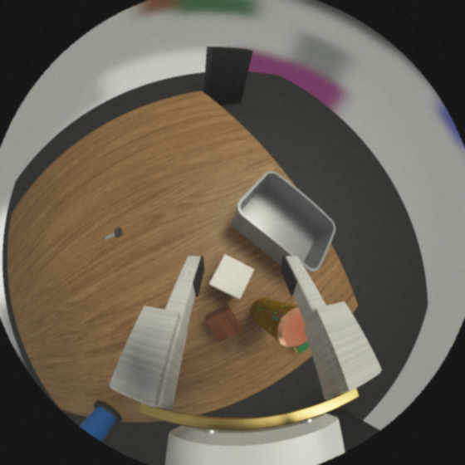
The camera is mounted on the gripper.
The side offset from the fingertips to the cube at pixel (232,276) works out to 11 millimetres to the left.
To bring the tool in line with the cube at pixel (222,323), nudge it left.
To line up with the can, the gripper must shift right.
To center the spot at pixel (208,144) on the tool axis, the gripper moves 78 millimetres to the left and 151 millimetres up.
